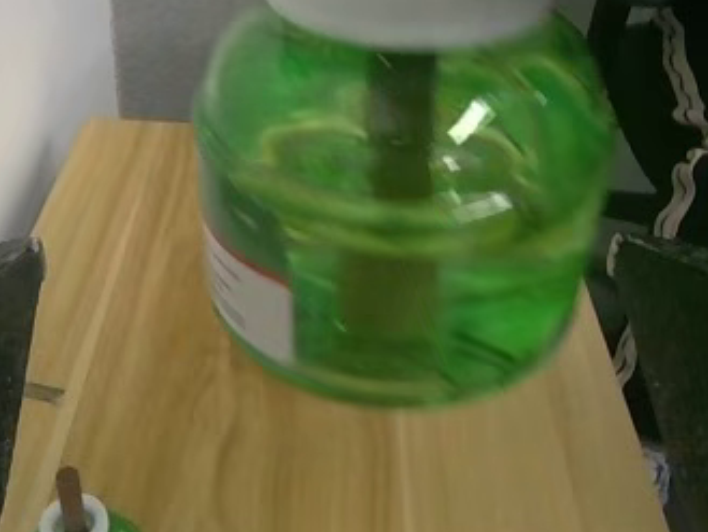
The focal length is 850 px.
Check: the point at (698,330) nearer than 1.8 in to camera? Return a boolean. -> False
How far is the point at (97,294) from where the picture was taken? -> It's roughly 16.2 in from the lens.
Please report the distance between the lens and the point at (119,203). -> It's 18.4 in away.
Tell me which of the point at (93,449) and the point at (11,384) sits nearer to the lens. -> The point at (11,384) is closer to the camera.
